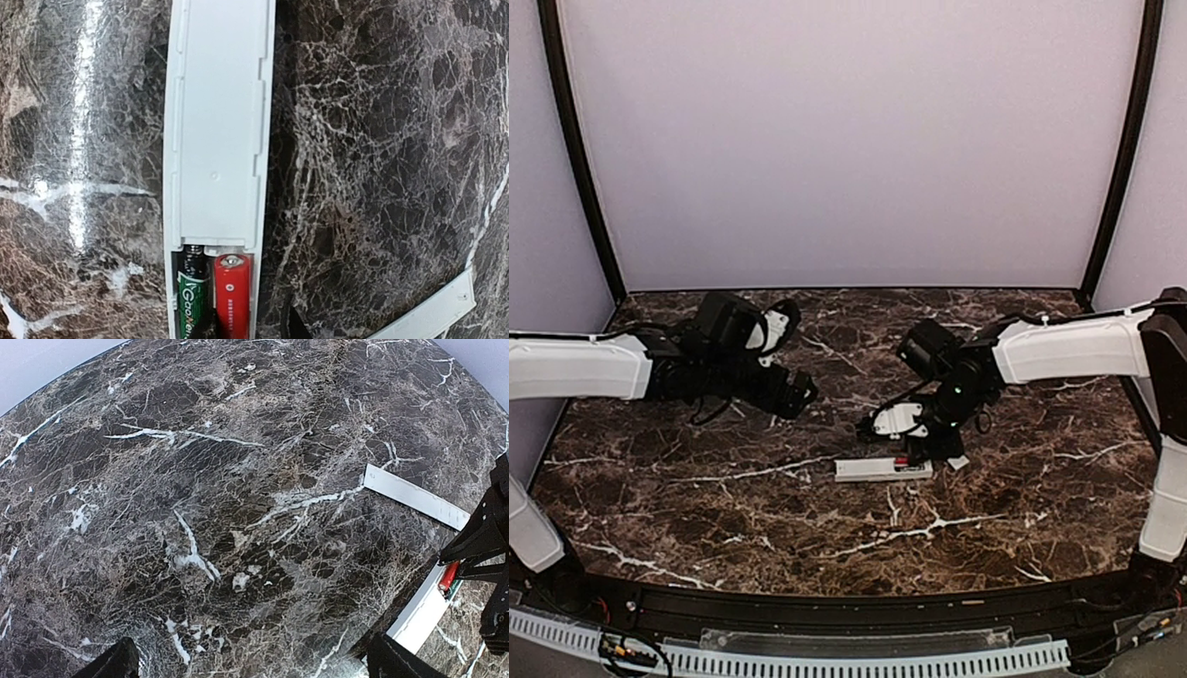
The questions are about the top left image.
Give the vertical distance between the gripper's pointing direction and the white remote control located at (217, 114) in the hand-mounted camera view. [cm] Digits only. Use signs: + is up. +6.2
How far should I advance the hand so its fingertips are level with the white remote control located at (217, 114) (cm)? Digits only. 1.8
